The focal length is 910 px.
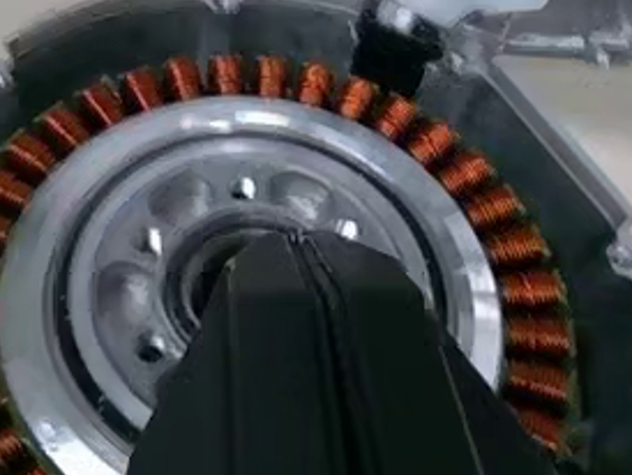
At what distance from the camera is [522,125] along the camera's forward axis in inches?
4.96

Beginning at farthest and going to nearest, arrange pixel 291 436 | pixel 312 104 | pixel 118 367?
1. pixel 312 104
2. pixel 118 367
3. pixel 291 436

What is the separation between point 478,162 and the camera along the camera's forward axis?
127 mm

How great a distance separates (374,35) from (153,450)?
0.08 metres

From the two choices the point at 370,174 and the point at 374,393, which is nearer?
the point at 374,393

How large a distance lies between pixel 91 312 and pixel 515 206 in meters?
0.06

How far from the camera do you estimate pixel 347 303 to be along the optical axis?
0.08m

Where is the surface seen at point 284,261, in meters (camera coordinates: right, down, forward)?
(-0.003, 0.002, 0.088)

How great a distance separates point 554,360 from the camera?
11.5 centimetres

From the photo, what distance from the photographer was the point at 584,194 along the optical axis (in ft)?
0.40

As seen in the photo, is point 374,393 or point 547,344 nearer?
point 374,393

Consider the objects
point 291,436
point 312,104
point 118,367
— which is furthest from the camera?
point 312,104

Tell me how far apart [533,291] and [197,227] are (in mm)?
42

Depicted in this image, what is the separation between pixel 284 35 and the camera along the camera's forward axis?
5.22 inches

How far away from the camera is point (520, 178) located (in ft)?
0.41

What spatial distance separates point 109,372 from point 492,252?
0.05 meters

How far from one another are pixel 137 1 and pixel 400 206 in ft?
0.15

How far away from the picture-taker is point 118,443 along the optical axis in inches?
3.91

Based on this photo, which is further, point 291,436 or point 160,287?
point 160,287

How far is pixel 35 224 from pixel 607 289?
2.76 inches

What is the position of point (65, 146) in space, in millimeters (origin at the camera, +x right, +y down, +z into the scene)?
(-33, -12, 119)

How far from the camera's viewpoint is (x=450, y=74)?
0.13 m

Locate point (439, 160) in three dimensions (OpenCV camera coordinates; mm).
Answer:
(16, -10, 127)
